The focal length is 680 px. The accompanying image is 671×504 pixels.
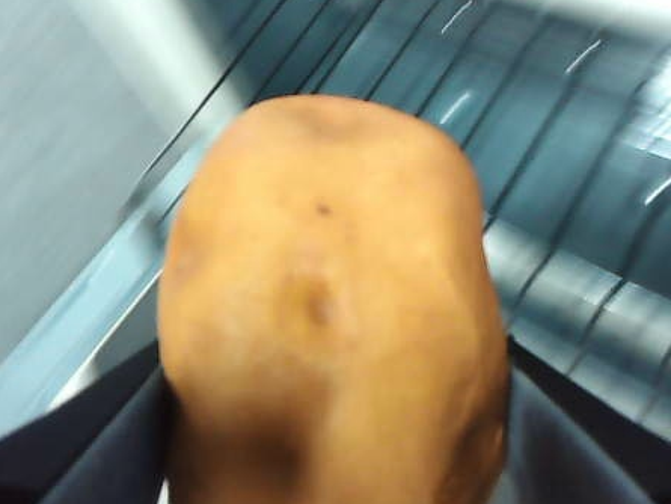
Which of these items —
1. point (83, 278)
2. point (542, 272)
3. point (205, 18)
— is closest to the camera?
point (542, 272)

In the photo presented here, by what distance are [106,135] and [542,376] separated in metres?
0.35

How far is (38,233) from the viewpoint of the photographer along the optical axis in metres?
0.39

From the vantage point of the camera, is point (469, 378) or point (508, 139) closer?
point (469, 378)

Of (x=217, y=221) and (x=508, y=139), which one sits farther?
(x=508, y=139)

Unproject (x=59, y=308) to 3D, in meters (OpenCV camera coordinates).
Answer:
(-0.142, 0.029, 0.356)

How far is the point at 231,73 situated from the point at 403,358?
0.764ft

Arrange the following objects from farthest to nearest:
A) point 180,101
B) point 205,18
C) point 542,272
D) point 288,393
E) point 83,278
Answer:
point 83,278
point 180,101
point 205,18
point 542,272
point 288,393

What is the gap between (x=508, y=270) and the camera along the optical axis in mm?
256

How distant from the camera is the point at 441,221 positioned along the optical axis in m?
0.10

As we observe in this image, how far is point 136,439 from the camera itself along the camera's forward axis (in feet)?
0.34

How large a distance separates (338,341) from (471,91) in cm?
22.9

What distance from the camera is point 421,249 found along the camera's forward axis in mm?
97

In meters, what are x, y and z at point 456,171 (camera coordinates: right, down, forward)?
(0.019, -0.013, 0.108)

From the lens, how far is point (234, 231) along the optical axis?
97 millimetres

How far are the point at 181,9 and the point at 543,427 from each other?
0.731ft

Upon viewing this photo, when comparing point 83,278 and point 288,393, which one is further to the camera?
point 83,278

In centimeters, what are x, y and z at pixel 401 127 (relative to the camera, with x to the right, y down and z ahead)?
(1.1, -2.0, 11.0)

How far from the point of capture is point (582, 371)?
261mm

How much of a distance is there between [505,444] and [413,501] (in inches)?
1.37

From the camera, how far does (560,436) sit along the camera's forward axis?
0.10 metres

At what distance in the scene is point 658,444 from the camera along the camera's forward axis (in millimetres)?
91
